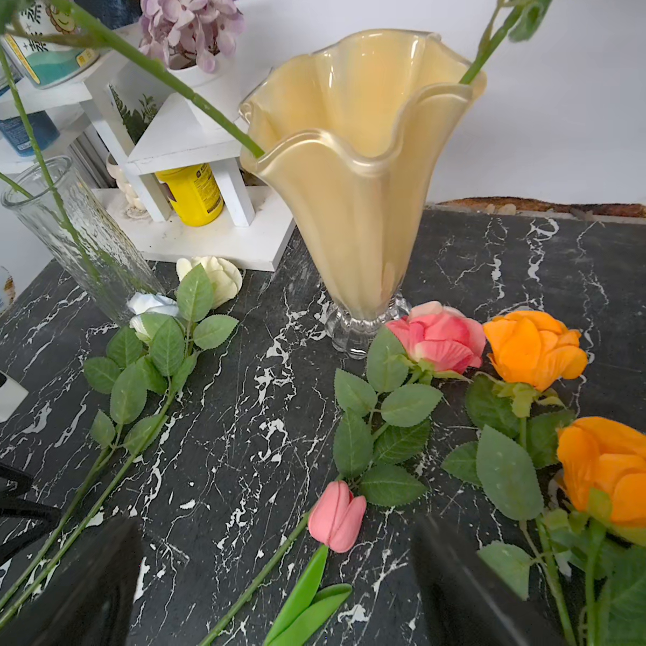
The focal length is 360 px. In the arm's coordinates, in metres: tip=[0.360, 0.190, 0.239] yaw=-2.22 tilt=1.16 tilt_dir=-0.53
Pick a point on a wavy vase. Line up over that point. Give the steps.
Wavy vase: at (357, 196)
Going straight down, the gripper lands at: (366, 605)
Error right in the image ~ 0.034 m (as if seen from straight overhead; perspective puts the point's pixel left of the landing spot)
Error up in the image ~ 0.168 m
Image right, in the arm's axes = (cos(yaw), sin(yaw)) = (cos(-2.22), sin(-2.22)) = (-0.605, -0.797)
Image up, in the arm's axes = (-sin(yaw), cos(yaw)) = (0.797, -0.605)
Move = error right * image right + error up * image up = 0.034 * (-0.605, -0.797) + 0.168 * (0.797, -0.605) = (0.113, -0.129) m
Target = tip + move = (0.360, 0.190) + (0.113, -0.129) = (0.473, 0.061) m
Length of the move = sqrt(0.113**2 + (-0.129)**2) = 0.171 m
Lined up before moving (within 0.02 m)? 0.171 >= 0.02, so no
